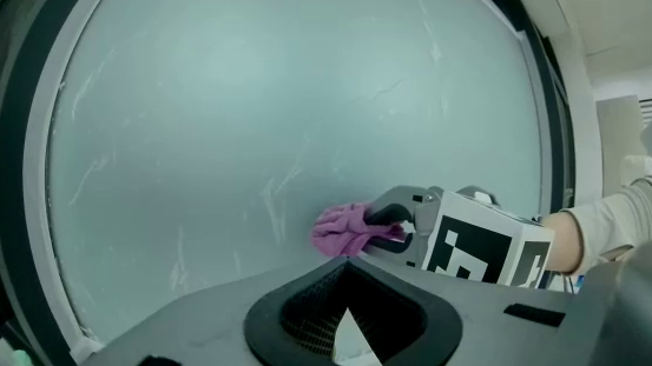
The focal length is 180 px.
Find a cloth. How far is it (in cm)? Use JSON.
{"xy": [342, 232], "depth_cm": 21.2}
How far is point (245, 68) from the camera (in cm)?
21.3
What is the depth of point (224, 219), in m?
0.205
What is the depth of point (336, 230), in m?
0.211
